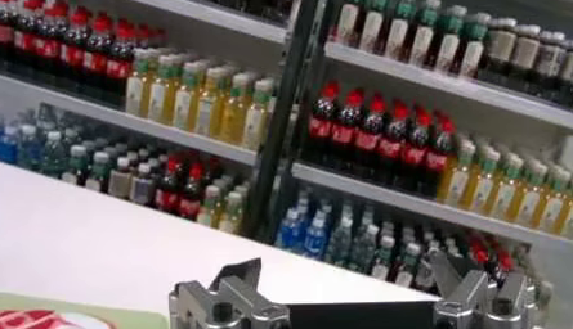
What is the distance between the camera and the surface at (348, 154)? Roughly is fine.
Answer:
~126 cm
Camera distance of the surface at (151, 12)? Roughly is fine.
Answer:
~155 cm
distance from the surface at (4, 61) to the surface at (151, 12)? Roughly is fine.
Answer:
~46 cm
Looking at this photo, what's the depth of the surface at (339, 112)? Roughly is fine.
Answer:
~126 cm
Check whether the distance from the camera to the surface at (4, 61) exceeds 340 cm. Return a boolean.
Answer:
False
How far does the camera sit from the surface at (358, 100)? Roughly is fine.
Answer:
~125 cm
